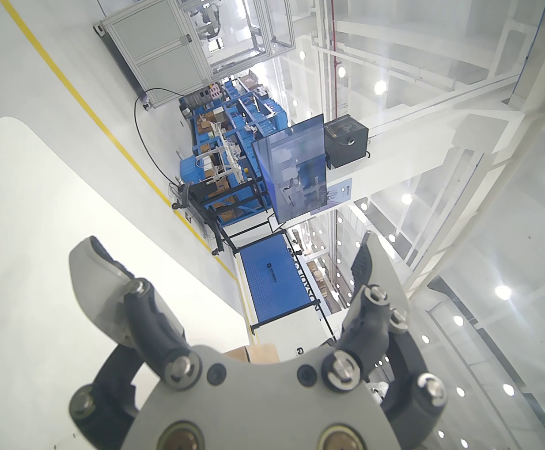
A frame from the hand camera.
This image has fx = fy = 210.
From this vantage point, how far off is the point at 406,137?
3524 mm
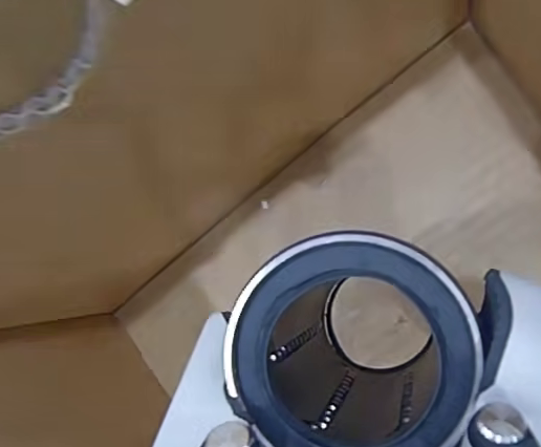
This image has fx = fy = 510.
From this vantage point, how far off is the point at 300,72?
174 mm
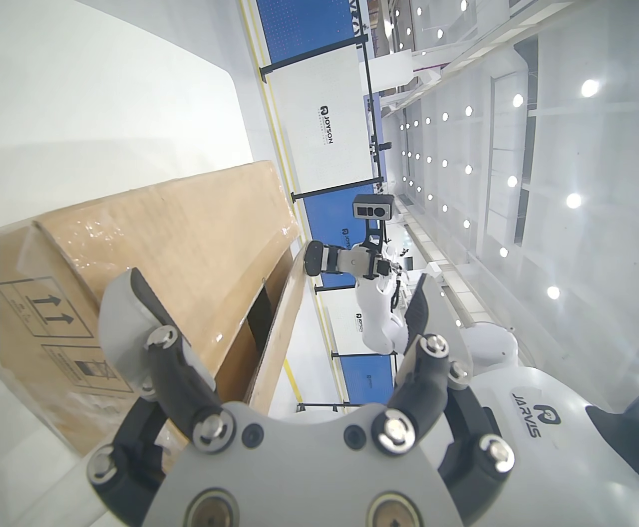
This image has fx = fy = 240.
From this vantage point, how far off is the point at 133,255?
117 mm
